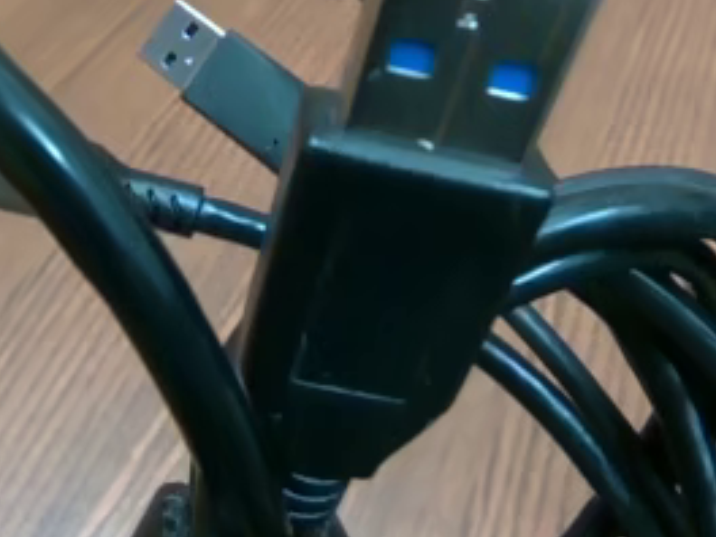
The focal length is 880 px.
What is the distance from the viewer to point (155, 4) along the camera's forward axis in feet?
2.25

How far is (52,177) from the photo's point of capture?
0.07 m

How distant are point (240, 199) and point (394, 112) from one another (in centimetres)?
49.2

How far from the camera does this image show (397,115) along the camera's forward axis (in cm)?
7.8

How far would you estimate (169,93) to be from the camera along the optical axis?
622 millimetres

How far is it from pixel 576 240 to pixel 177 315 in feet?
0.15

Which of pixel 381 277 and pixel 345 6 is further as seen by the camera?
pixel 345 6

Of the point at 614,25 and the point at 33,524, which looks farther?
the point at 614,25

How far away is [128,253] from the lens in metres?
0.07

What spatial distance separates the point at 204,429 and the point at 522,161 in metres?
0.04

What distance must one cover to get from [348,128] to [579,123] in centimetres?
58.7

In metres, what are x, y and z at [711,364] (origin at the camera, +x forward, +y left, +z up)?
(0.107, -0.040, -0.011)

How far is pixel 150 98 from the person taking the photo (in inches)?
24.24

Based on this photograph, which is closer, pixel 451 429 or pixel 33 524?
pixel 33 524

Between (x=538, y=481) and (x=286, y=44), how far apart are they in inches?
14.71

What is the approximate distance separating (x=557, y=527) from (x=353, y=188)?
40.7 cm

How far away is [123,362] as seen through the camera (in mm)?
482

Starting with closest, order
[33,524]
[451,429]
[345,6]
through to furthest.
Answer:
[33,524] → [451,429] → [345,6]

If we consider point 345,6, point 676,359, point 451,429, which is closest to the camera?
point 676,359

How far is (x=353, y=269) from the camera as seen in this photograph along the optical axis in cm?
8.2

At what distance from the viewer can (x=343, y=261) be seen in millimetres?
81

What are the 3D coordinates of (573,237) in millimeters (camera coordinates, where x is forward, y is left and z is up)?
(95, -22, 3)

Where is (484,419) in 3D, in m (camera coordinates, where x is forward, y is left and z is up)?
(0.481, -0.065, -0.079)
